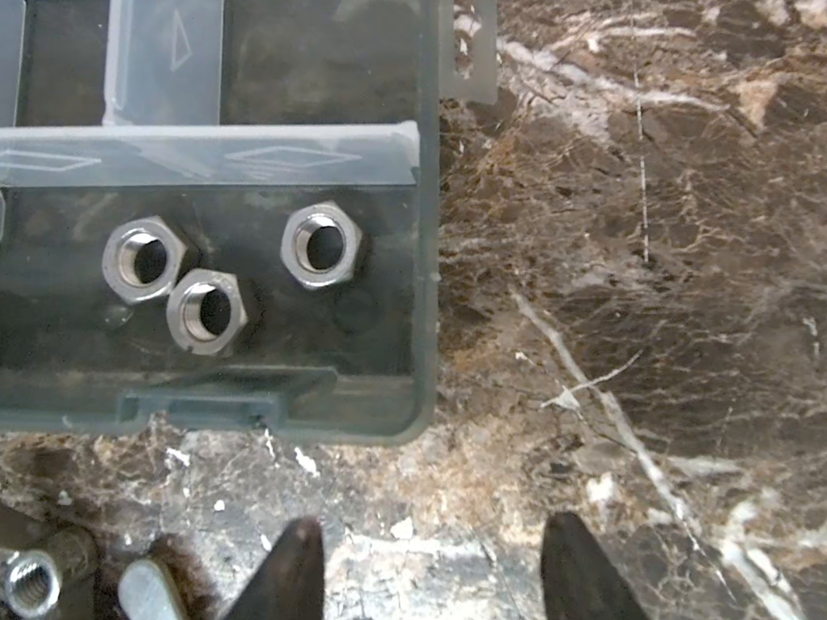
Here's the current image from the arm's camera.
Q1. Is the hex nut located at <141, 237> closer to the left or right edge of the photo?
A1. Left.

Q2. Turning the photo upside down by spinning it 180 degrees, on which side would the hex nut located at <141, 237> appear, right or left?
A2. Right.

